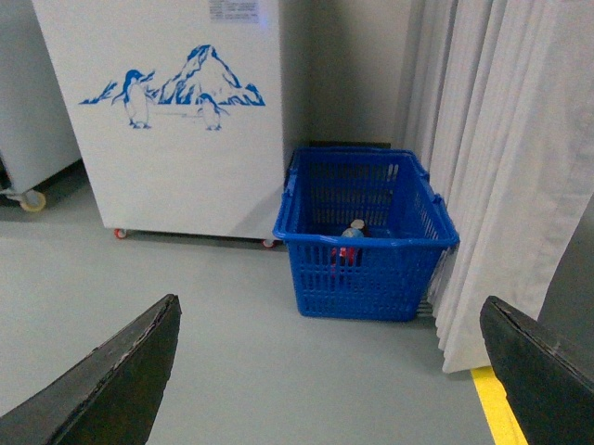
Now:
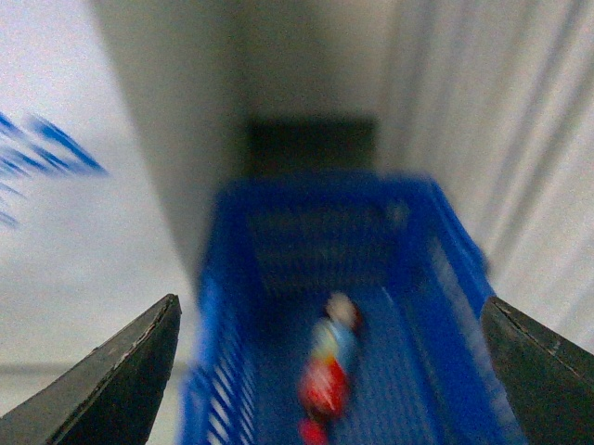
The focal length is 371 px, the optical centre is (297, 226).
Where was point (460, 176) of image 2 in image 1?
hidden
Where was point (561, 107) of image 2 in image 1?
out of view
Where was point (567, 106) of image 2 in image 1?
out of view
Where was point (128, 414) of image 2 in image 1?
on the gripper
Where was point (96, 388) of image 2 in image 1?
on the gripper
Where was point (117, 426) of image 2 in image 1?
on the gripper
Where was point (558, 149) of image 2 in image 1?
out of view
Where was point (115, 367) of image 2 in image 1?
on the gripper
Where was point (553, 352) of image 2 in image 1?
on the gripper
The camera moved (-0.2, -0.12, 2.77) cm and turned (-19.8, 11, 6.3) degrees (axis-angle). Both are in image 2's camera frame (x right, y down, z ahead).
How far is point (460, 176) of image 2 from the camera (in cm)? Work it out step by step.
Match in image 1: hidden, so can't triangulate
Depth by eye ≈ 47.1 cm
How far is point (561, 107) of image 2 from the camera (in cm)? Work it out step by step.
Match in image 1: out of view, so can't triangulate
Depth by eye ≈ 30.3 cm
